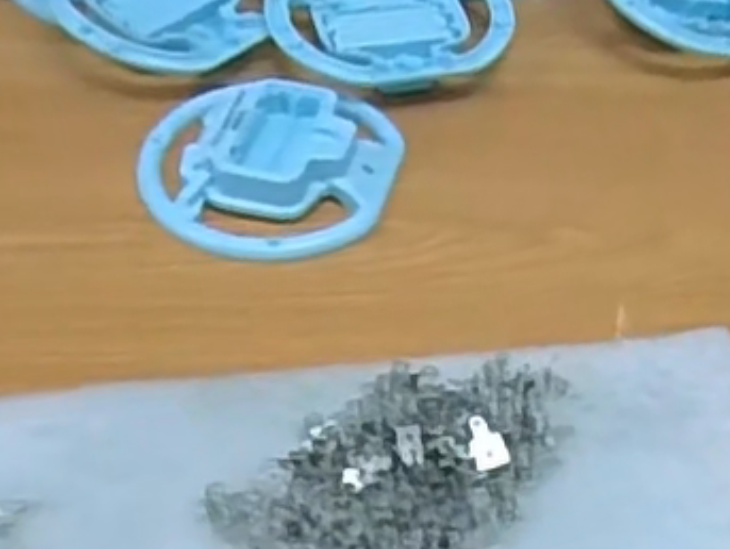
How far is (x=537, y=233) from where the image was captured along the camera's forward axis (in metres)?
0.484

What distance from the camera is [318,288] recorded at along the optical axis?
0.455 meters

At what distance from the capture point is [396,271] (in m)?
0.464

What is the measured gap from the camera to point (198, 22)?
0.561 m

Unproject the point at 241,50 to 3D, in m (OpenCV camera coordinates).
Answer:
(-0.052, -0.096, 0.550)

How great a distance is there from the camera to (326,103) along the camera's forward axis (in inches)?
20.09

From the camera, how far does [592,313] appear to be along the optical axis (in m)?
0.450

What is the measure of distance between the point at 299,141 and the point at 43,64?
143mm

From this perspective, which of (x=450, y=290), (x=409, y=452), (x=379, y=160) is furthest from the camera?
(x=379, y=160)

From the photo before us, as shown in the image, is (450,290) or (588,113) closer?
(450,290)

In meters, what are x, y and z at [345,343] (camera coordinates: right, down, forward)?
(-0.006, 0.024, 0.433)

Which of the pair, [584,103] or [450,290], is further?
[584,103]

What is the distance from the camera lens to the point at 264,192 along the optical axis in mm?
481

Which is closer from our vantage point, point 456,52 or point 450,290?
point 450,290

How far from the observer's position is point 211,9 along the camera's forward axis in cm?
56.9

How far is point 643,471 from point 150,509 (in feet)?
0.505

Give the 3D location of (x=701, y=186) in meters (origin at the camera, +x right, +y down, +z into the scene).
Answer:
(0.140, -0.037, 0.505)

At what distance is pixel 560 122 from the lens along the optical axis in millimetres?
536

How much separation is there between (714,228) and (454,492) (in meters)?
0.177

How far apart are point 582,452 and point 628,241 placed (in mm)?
119

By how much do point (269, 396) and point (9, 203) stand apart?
168 mm

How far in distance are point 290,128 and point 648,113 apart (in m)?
0.161

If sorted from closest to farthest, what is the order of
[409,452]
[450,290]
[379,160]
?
[409,452]
[450,290]
[379,160]
